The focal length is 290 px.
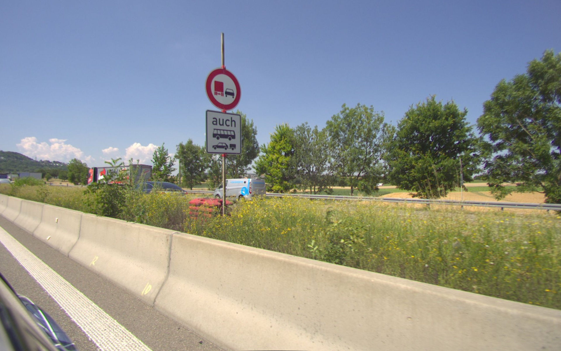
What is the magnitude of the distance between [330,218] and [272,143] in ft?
64.5

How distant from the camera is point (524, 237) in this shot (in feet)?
7.62

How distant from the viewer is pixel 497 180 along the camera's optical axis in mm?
19310

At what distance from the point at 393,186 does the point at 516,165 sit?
7.94 m

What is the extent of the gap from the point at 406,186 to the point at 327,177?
9348 mm

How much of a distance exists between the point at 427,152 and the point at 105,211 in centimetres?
2119

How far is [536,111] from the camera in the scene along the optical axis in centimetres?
2021

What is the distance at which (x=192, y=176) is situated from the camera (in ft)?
149

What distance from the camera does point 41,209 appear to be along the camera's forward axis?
811 cm

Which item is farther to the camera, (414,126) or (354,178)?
(354,178)

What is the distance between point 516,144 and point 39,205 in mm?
24046

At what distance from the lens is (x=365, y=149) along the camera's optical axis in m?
24.8

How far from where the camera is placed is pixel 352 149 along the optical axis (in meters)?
25.7

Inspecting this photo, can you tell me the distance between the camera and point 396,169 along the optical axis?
983 inches

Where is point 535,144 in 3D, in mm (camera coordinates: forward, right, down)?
(21316, 18951, -2171)

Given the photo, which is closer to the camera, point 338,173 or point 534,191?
point 534,191

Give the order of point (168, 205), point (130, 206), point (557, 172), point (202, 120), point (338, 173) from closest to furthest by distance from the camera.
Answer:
point (202, 120), point (168, 205), point (130, 206), point (557, 172), point (338, 173)

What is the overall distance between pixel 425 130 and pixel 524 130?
7022mm

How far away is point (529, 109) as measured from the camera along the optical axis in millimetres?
19211

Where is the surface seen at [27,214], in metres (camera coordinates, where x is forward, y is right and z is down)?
(9.46, -8.07, 1.25)

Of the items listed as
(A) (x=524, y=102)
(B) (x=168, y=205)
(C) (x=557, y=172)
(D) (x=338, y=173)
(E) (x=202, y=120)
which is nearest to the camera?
(E) (x=202, y=120)

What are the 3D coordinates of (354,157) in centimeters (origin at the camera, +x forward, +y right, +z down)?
(2532, 681, -143)

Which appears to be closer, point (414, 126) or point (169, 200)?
point (169, 200)
